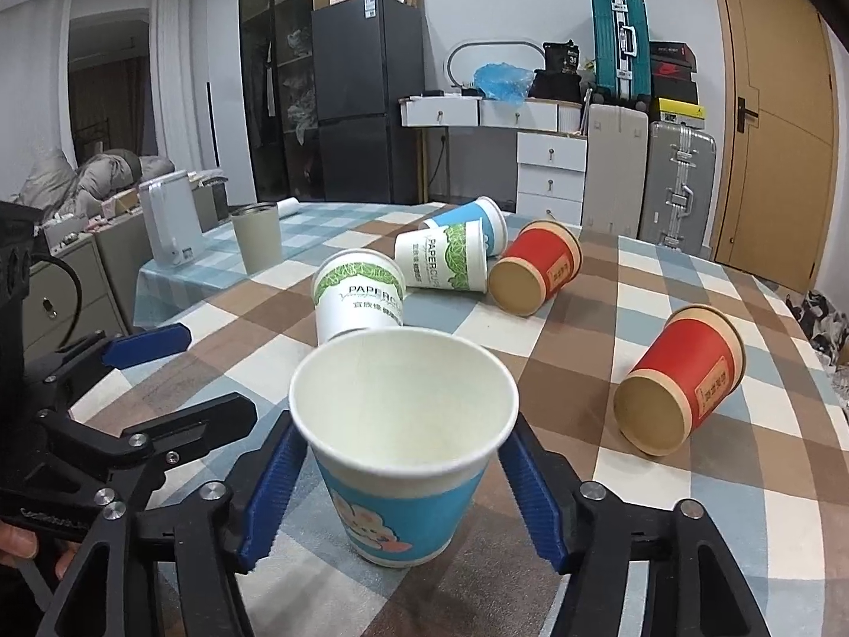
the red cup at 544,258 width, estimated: 62 millimeters
